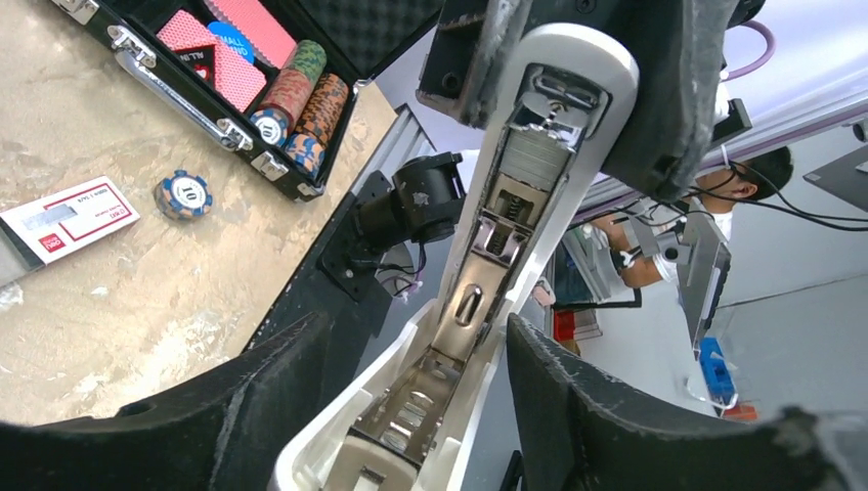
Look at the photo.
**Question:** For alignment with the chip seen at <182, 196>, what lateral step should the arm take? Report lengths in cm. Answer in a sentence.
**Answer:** Measured sideways from the fingers, the position of the chip seen at <182, 196> is 19.8cm to the left.

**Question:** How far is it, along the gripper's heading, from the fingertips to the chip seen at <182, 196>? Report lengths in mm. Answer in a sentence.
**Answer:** Along the tool axis, the chip seen at <182, 196> sits beyond the tool tip by 184mm.

